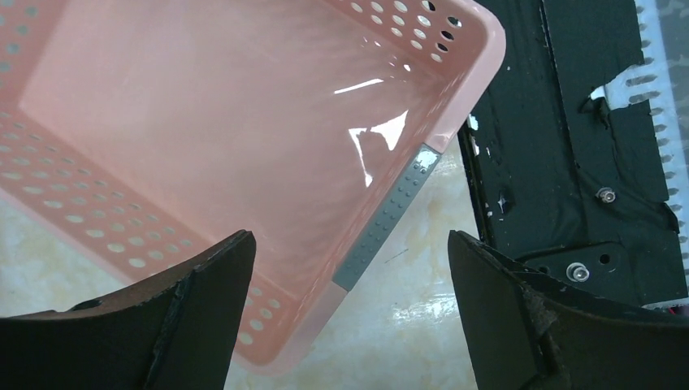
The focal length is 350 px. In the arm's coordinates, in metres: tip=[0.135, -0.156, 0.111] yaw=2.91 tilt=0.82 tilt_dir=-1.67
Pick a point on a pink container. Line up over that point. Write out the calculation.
Pink container: at (209, 118)
Going straight down, the gripper lands at: (355, 233)
Error right in the picture: about -0.118 m
Error up in the picture: about 0.070 m
Picture right, in the arm's axes = (cos(yaw), sin(yaw)) = (cos(2.91), sin(2.91)) = (-0.973, 0.230)
Picture up, in the arm's axes = (-sin(yaw), cos(yaw)) = (-0.230, -0.973)
Move = error right * picture right + error up * picture up = -0.118 * (-0.973, 0.230) + 0.070 * (-0.230, -0.973) = (0.099, -0.095) m
Goal = tip + move = (0.135, -0.156) + (0.099, -0.095) = (0.234, -0.251) m
Length of the move = sqrt(0.099^2 + (-0.095)^2) = 0.137 m
Lined up already (within 0.02 m)? 0.137 >= 0.02, so no
